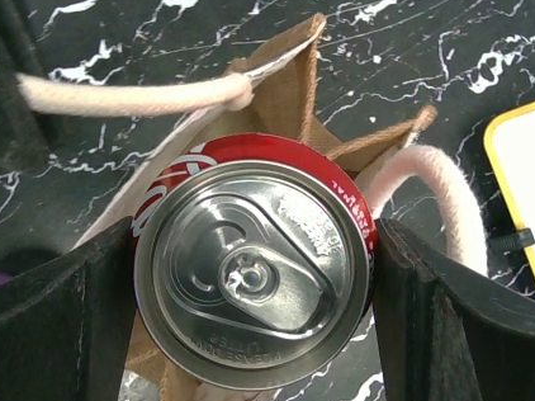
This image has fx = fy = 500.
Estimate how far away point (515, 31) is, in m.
0.42
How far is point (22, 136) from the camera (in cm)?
14.8
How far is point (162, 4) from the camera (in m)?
0.37
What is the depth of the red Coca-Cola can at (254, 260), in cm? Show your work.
True size: about 6.0 cm
Edges: (254, 133), (254, 388)
Size in the image = 388 - 133 = 255 px
Distance = focal length * true size / size in the image = 500 * 6.0 / 255 = 11.8 cm
